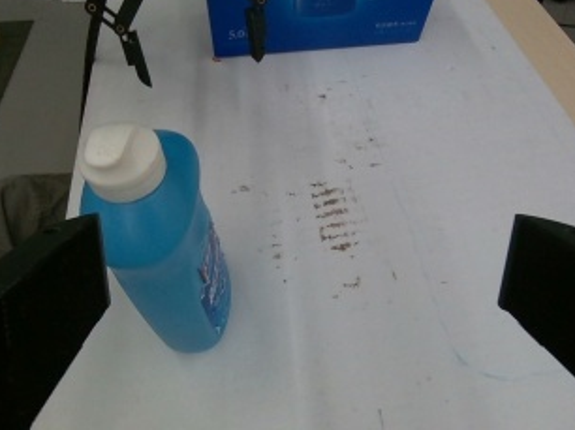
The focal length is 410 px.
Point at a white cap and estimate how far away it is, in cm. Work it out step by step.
Location: (119, 160)
Edges: (77, 163), (164, 163)
Span in the image = 164 - 77 = 87 px
Actual span: about 3.2 cm
Distance = focal length * actual span / span in the image = 410 * 3.2 / 87 = 15.1 cm
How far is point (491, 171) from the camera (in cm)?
38.3
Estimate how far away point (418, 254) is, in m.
0.339
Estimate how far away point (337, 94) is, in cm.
44.3
